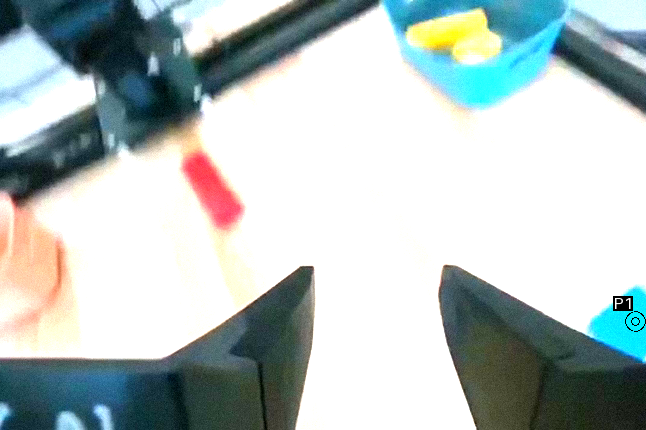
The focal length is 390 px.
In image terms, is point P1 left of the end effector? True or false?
False.
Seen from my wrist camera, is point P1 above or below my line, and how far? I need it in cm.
Down 7.7 centimeters.
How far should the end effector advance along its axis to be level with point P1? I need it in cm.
8.9 centimeters.
